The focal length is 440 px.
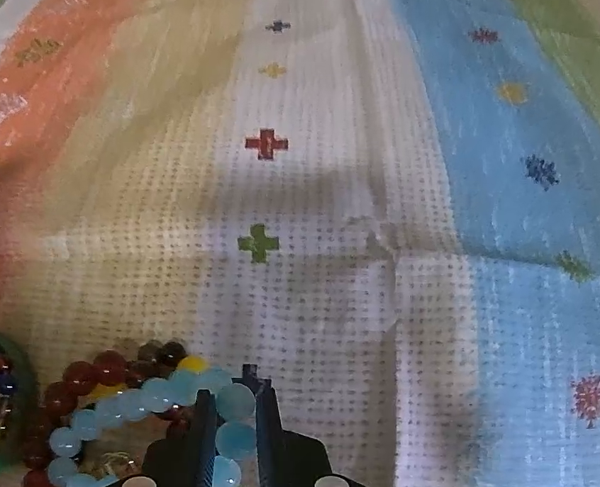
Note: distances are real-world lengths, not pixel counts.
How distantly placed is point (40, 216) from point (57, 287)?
0.05 metres

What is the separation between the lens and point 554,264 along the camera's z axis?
174 millimetres

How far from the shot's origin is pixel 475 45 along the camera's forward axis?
26.0 centimetres

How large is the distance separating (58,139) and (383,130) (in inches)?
7.14

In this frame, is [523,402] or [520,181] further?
[520,181]

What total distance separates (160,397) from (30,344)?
3.30 inches

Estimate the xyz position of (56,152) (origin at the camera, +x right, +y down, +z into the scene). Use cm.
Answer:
(-13.6, -5.6, 21.8)

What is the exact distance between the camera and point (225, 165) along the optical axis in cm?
20.1

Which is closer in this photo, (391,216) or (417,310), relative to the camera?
(417,310)

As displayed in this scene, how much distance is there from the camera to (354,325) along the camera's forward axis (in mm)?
159

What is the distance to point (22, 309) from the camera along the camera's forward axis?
170mm

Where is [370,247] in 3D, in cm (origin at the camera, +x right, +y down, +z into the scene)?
(2.8, 0.1, 17.4)

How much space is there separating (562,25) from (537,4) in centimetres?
3.3

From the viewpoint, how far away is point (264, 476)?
83 millimetres

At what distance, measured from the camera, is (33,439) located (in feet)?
0.43

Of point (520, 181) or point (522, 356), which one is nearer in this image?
point (522, 356)

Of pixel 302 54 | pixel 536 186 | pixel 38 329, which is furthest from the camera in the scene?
pixel 302 54

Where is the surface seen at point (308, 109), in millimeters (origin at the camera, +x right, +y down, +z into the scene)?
(5, -69, 219)

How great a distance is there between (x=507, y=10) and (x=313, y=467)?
0.37 metres

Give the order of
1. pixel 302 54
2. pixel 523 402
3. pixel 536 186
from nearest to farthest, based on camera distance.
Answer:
pixel 523 402 → pixel 536 186 → pixel 302 54

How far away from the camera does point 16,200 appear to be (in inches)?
7.93

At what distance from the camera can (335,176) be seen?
7.68 inches

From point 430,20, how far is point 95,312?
0.930 feet
